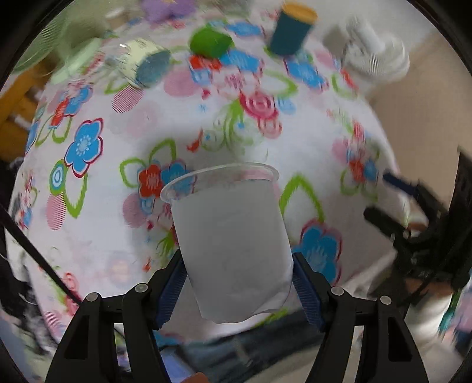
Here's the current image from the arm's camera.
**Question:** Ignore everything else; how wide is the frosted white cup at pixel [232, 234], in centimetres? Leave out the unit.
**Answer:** 6.0

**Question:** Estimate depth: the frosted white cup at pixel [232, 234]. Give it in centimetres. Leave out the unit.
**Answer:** 8.9

